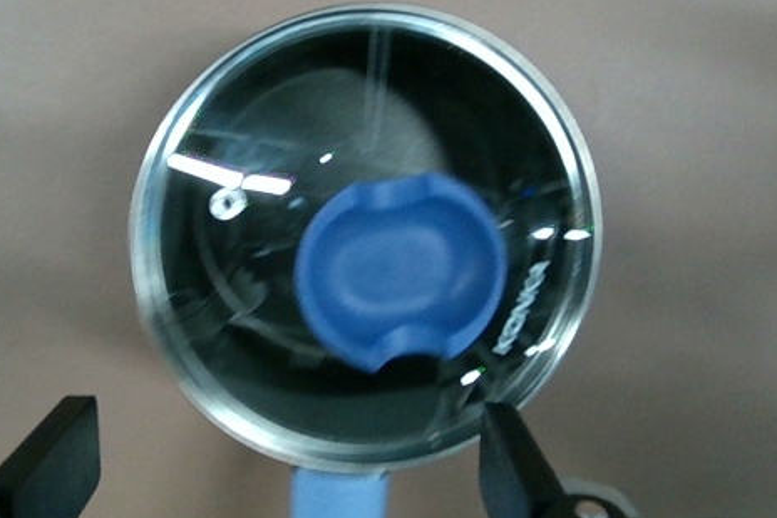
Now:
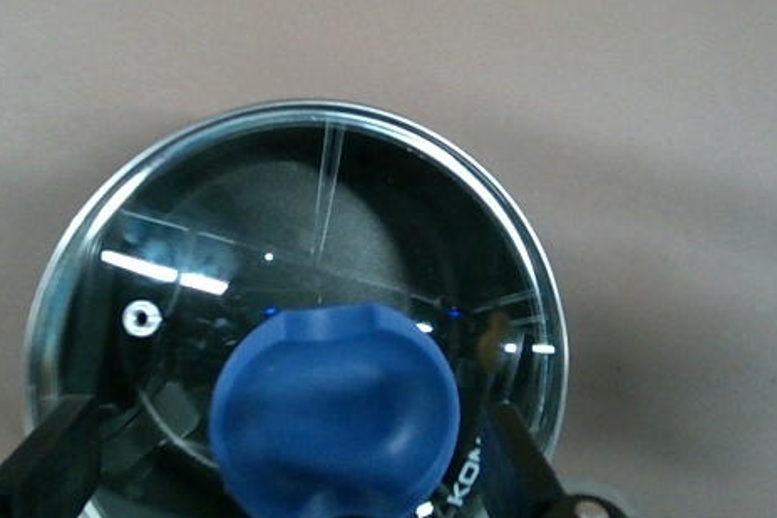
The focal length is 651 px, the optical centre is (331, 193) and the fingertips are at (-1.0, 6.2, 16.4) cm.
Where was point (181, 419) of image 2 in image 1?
[251, 297]
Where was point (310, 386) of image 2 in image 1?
[379, 244]
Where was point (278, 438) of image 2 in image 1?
[354, 288]
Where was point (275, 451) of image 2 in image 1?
[352, 299]
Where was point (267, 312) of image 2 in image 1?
[335, 190]
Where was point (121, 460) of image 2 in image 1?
[203, 332]
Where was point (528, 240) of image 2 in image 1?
[566, 130]
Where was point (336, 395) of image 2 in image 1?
[402, 250]
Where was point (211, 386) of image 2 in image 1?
[293, 253]
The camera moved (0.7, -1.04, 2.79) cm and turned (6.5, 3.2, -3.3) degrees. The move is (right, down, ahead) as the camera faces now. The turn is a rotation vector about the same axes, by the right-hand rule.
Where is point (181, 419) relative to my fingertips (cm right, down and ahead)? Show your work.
Match in image 1: (251, 297)
Lens distortion: small
With the camera's turn undone = (251, 297) rotated by (-6.5, -3.2, 3.3) degrees = (203, 370)
Disparity in y = 370 - 419 = -49 px
Pixels from centre = 370 - 193 = 177 px
Depth = (focal length * move down - pixels from centre * move ahead) / disparity = (651 * (-1.04) - 177 * 2.79) / (-49) = (-677.04 - 493.83) / (-49) = -1170.87 / (-49) = 23.9 cm
Right of the camera = (x - centre x) * depth / focal length = (181 - 331) * 23.9 / 651 = -5.5 cm
Down from the camera = (y - centre y) * depth / focal length = (419 - 193) * 23.9 / 651 = 8.3 cm
Offset = (right, down, depth) - fingertips = (-5.5, 8.3, 23.9) - (-1.0, 6.2, 16.4) = (-4.5, 2.1, 7.5) cm
Is that point where the fingertips would close? no
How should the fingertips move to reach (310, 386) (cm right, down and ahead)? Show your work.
Match in image 1: (379, 244)
Lens distortion: small
With the camera's turn undone = (379, 244) rotated by (-6.5, -3.2, 3.3) degrees = (338, 321)
Disparity in y = 321 - 386 = -65 px
Pixels from centre = 321 - 193 = 128 px
Depth = (focal length * move down - pixels from centre * move ahead) / disparity = (651 * (-1.04) - 128 * 2.79) / (-65) = (-677.04 - 357.12) / (-65) = -1034.16 / (-65) = 15.9 cm
Right of the camera = (x - centre x) * depth / focal length = (310 - 331) * 15.9 / 651 = -0.5 cm
Down from the camera = (y - centre y) * depth / focal length = (386 - 193) * 15.9 / 651 = 4.7 cm
Offset = (right, down, depth) - fingertips = (-0.5, 4.7, 15.9) - (-1.0, 6.2, 16.4) = (0.5, -1.5, -0.5) cm
Is that point where the fingertips would close? maybe
